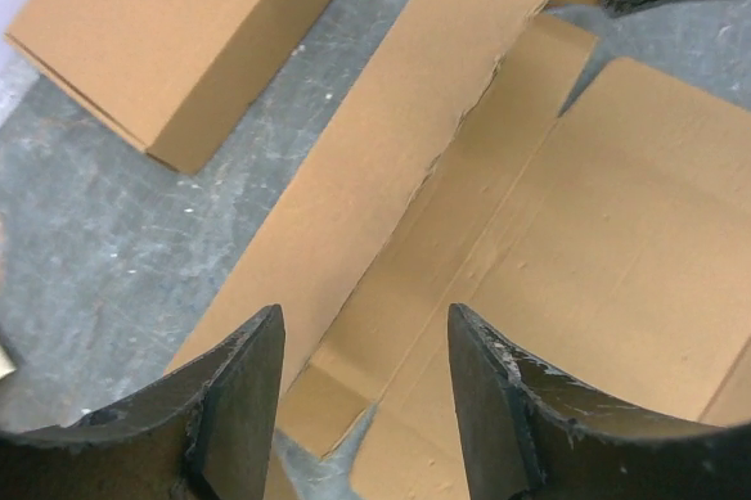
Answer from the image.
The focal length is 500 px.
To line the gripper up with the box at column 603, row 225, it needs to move 17.1 cm right.
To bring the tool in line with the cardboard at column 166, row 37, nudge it left.
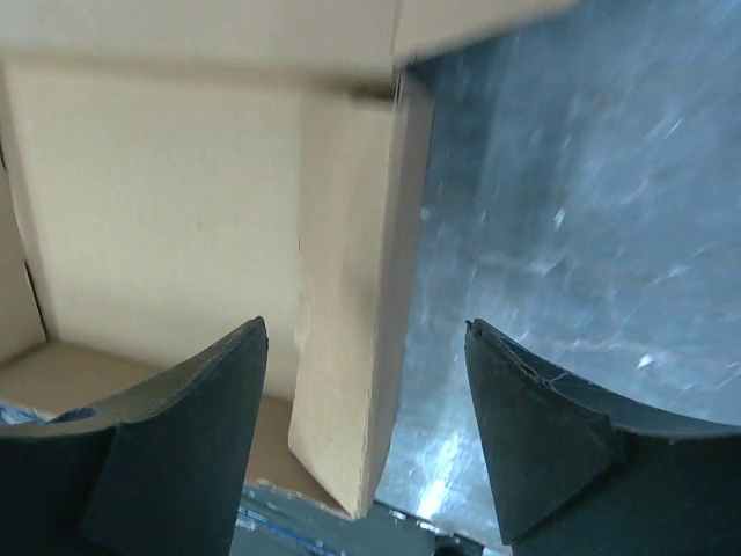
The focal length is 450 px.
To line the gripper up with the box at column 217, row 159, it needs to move 7.5 cm left.
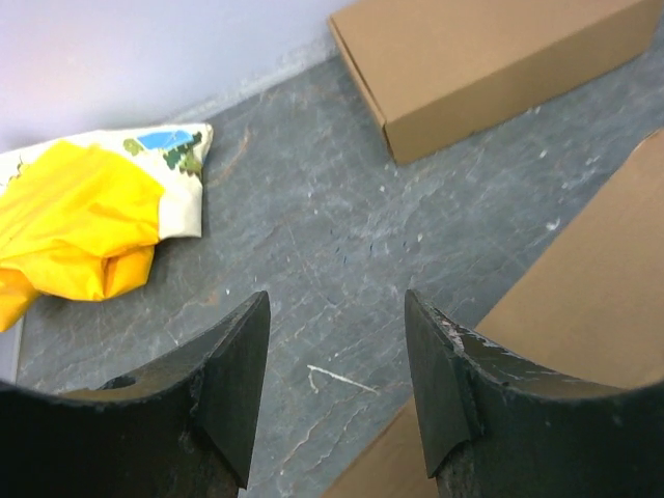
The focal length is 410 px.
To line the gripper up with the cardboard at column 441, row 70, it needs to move 9.9 cm right.
